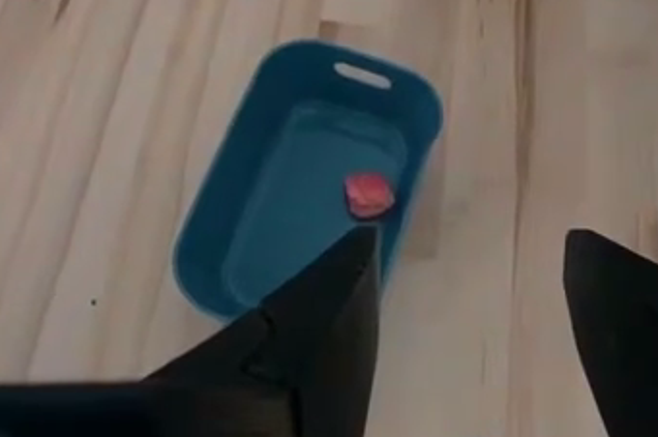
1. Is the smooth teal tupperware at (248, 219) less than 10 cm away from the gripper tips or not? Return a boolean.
false
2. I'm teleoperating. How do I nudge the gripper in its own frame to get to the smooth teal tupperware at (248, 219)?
left by 10.9 cm, then down by 10.4 cm, then forward by 23.3 cm
